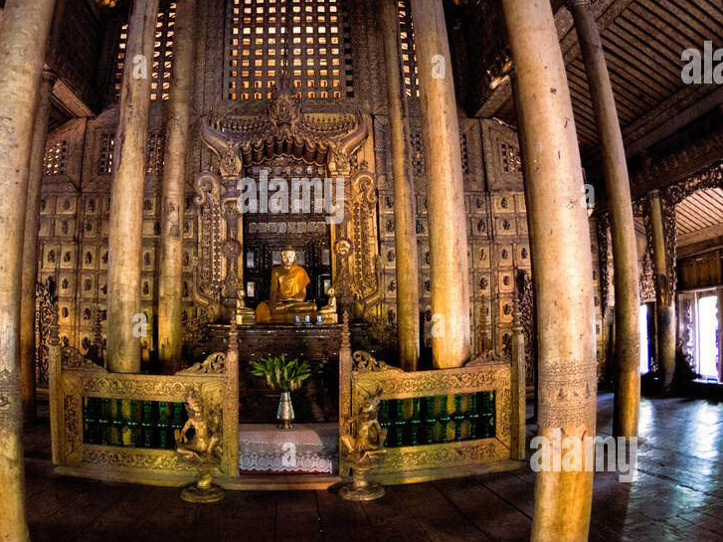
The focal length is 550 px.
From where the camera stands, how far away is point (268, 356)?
12.1 meters

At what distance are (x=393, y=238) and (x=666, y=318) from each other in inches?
269

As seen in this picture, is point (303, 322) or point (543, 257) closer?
point (543, 257)

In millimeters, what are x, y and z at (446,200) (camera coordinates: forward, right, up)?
(8015, 1143, 1034)

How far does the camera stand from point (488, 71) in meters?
14.0

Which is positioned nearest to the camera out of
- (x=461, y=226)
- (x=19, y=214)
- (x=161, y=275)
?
(x=19, y=214)

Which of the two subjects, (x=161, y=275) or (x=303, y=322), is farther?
(x=303, y=322)

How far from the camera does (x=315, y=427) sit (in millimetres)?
7929

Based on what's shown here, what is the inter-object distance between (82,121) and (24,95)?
39.4 ft

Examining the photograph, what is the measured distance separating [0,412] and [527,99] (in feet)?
15.3

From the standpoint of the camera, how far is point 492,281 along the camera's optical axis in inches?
609

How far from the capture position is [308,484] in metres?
6.02

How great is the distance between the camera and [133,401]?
620 cm

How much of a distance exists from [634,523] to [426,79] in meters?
5.97

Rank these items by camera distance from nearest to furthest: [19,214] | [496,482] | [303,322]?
1. [19,214]
2. [496,482]
3. [303,322]

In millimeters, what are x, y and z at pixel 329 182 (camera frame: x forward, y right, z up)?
(14587, -951, 2409)

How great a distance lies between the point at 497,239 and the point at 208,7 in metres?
10.4

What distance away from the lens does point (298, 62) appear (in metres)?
15.0

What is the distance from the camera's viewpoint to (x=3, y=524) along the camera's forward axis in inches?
141

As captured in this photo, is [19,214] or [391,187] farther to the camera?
[391,187]

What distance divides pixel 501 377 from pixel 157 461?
4304mm

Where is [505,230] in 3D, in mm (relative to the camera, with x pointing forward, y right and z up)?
(15715, 3831, 1177)

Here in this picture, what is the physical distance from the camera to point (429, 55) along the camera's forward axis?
27.0 ft
